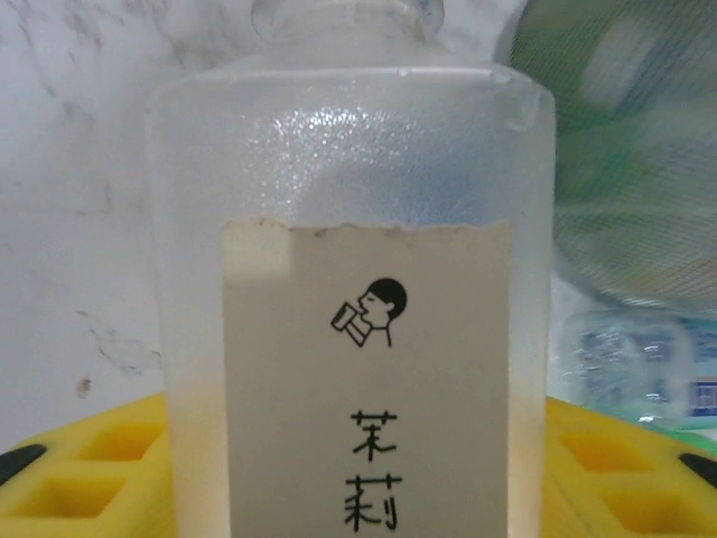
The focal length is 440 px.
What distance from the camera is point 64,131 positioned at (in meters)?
0.163

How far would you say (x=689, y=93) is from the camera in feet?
0.461

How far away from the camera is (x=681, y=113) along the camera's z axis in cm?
14.4

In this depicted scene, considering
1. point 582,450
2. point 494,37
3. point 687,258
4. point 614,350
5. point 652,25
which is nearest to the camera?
point 582,450

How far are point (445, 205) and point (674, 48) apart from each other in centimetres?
14.4

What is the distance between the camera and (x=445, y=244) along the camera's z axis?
52 mm

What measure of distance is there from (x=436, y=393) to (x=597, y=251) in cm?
18.5

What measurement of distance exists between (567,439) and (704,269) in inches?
5.79

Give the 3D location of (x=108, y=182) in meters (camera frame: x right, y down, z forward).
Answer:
(-0.096, -0.033, 0.168)

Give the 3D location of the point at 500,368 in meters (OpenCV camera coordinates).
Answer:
(0.017, 0.012, 0.052)

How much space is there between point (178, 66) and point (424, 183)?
0.167 metres

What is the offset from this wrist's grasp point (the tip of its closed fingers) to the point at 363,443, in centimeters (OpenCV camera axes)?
(0.0, -0.9, -4.4)

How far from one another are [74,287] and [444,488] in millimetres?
160

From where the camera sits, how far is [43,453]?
63mm

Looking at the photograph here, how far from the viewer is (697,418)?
20.1 centimetres

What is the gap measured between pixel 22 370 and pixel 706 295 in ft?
0.891

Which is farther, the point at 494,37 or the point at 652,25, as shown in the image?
the point at 494,37

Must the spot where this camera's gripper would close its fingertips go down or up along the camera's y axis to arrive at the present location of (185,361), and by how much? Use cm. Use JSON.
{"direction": "up", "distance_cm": 1.7}

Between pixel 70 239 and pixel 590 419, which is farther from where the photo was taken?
pixel 70 239

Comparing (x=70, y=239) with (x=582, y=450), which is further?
(x=70, y=239)

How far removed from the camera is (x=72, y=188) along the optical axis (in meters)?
0.163

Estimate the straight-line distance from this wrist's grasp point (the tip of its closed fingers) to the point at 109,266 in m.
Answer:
0.122

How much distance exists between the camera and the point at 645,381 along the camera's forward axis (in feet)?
0.660

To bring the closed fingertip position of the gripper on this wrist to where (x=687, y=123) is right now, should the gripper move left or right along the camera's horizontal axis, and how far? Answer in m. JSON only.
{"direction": "right", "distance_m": 0.108}

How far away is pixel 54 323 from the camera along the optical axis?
158 mm

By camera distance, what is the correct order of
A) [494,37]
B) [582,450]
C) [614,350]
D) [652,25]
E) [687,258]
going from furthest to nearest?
[494,37]
[614,350]
[687,258]
[652,25]
[582,450]

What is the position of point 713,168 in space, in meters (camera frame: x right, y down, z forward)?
(0.116, -0.032, 0.142)
